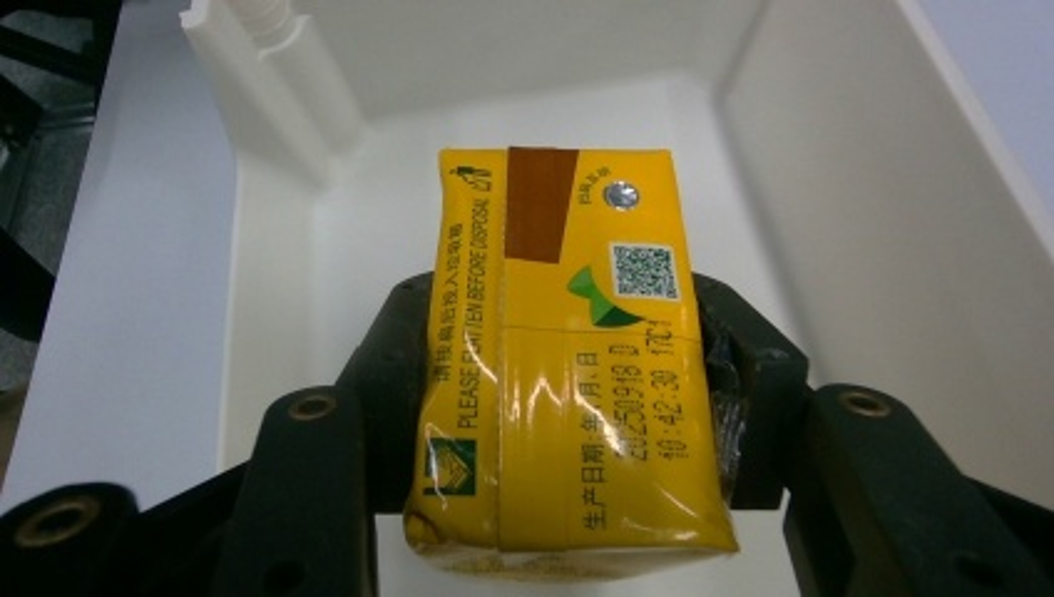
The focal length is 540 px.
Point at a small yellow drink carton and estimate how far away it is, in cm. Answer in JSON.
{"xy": [565, 361], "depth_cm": 7.8}
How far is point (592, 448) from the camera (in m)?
0.073
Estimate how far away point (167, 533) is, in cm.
6.2
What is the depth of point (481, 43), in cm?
20.2
